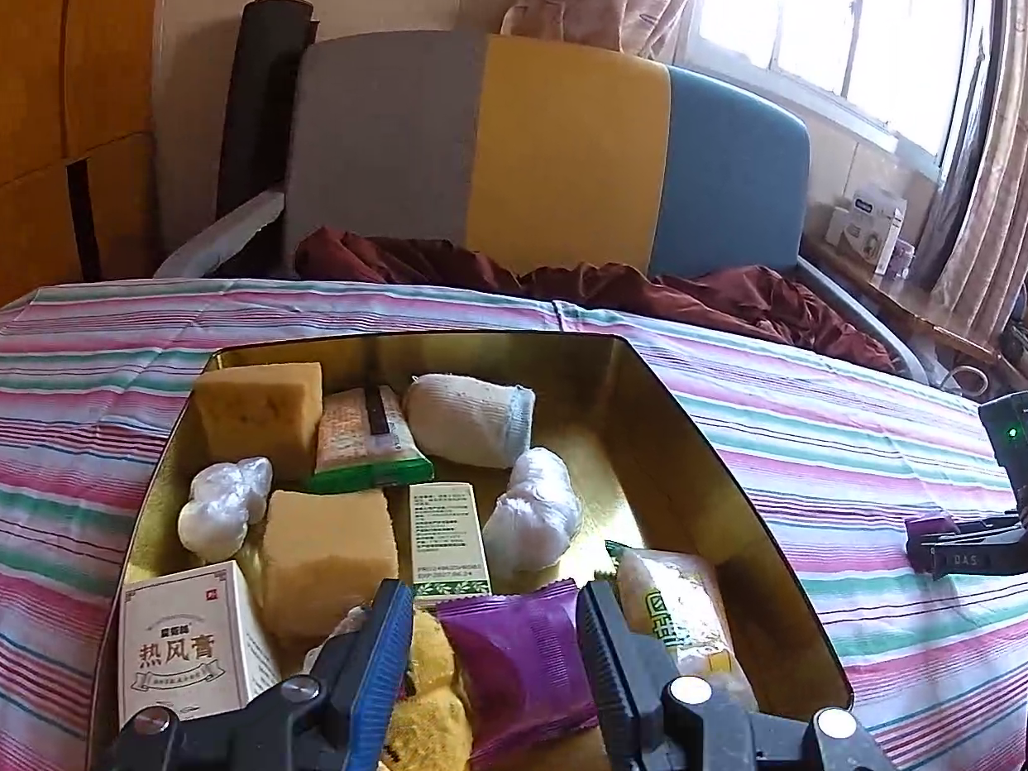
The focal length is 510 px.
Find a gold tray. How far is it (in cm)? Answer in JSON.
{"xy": [649, 481], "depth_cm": 29.9}
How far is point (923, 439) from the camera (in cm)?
42.2
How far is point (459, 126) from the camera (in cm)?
80.9
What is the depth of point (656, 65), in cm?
77.6
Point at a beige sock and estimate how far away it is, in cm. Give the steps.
Pixel: (461, 419)
Opposite edges: (404, 410), (530, 431)
Apparent size = sqrt((530 - 404)^2 + (431 - 410)^2) = 128 px
True size ≈ 6.9 cm
Distance from the camera = focal length * true size / apparent size = 510 * 6.9 / 128 = 27.5 cm
